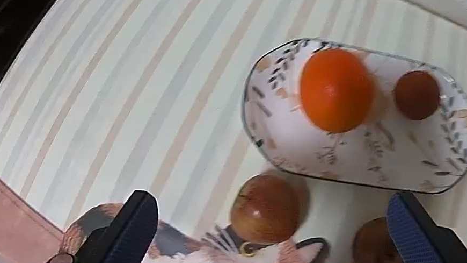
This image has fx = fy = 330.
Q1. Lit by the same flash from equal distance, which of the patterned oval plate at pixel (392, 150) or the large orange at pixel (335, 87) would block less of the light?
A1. The large orange.

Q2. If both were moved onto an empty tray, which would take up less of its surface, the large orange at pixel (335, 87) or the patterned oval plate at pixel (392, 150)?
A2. The large orange.

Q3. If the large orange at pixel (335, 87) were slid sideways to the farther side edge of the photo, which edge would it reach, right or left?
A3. Left.

